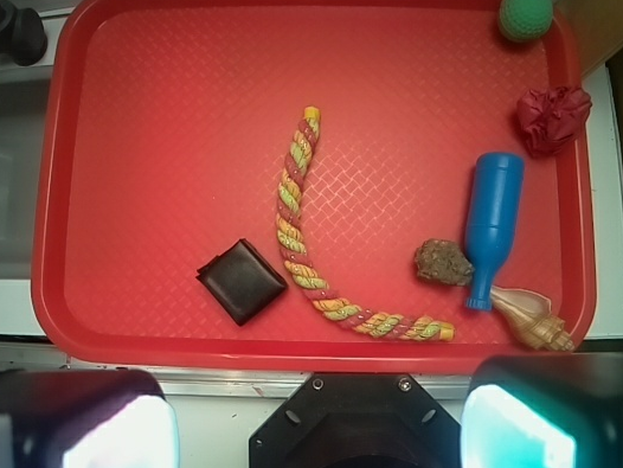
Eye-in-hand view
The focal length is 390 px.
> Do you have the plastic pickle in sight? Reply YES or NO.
NO
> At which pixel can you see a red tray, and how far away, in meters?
<172, 59>, 0.319 meters
